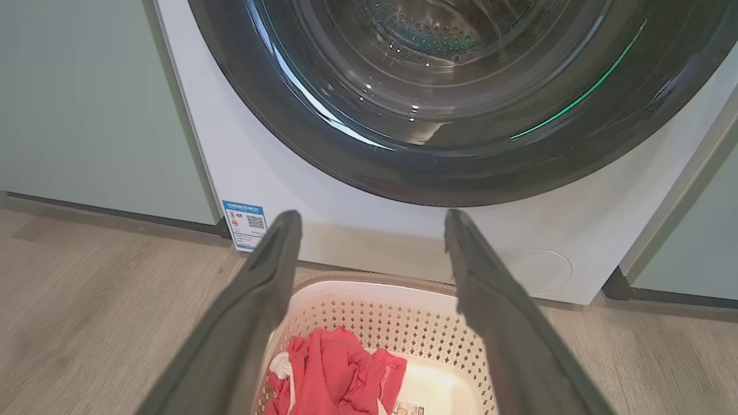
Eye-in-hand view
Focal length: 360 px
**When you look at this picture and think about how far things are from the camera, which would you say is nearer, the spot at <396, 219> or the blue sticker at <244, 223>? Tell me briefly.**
The spot at <396, 219>, I think.

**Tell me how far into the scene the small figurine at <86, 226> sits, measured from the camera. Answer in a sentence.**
I don't see a small figurine.

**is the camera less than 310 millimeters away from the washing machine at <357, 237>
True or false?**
false

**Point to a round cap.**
<539, 271>

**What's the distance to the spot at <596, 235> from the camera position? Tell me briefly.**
Roughly 472 millimeters from the viewpoint.

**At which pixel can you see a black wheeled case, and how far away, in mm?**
There isn't a black wheeled case in this view.

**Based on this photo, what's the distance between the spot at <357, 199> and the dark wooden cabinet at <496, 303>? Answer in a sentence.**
This photo doesn't show any dark wooden cabinet.

